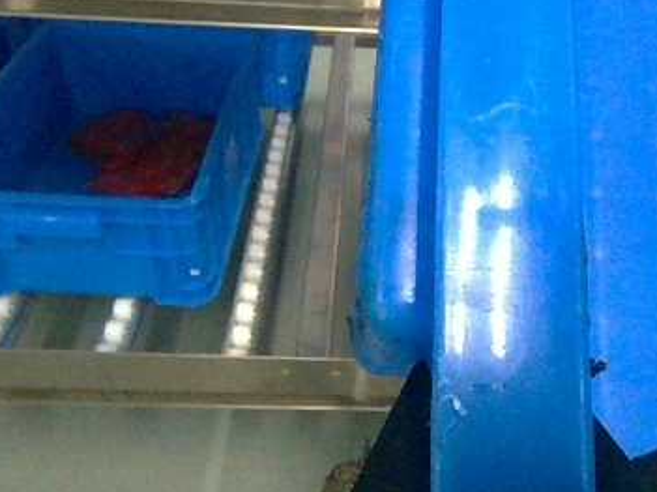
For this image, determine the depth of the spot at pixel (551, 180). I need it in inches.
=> About 3.0 in from the camera.
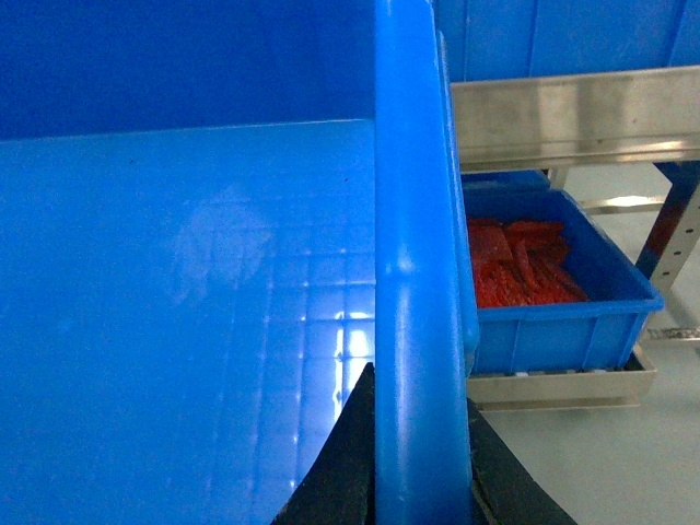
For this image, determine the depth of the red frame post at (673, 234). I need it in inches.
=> About 31.2 in from the camera.
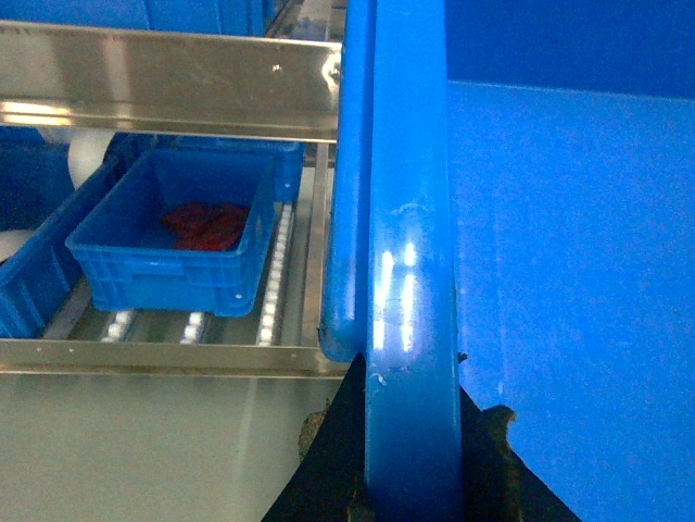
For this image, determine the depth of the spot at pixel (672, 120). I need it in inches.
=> About 11.3 in from the camera.
